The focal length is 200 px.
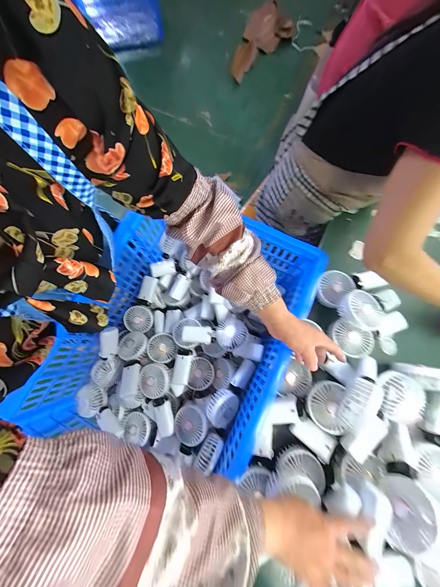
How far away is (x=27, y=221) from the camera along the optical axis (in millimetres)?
158

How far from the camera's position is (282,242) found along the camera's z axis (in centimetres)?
47.6

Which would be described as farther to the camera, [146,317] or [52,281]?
[146,317]

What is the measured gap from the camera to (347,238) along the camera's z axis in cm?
57.9

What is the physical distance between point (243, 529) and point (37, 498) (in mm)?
221

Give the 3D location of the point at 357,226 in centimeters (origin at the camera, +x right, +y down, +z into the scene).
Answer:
(37.7, -18.3, 56.2)

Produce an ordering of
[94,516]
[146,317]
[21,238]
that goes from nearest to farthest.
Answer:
1. [94,516]
2. [21,238]
3. [146,317]

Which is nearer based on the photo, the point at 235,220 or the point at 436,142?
the point at 235,220

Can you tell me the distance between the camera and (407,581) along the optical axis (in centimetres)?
36.6

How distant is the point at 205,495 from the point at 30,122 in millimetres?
381

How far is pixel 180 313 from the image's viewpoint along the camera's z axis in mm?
677

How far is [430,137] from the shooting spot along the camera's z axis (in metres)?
0.51

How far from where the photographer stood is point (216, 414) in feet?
1.67

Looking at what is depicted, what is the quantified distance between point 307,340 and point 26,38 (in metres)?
0.39

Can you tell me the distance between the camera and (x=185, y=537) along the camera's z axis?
0.19 meters

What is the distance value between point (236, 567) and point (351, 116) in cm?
81.7

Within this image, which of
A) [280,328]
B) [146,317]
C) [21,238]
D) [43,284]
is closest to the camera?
[21,238]

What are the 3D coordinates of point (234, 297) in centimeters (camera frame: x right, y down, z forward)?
(2.3, 0.6, 32.8)

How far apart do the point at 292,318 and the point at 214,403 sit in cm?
32.5

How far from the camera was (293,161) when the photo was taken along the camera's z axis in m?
0.55

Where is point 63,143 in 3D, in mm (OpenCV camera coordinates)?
(-133, -128, 174)

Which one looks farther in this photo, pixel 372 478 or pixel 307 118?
pixel 307 118

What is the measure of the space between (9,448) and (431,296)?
0.62 metres
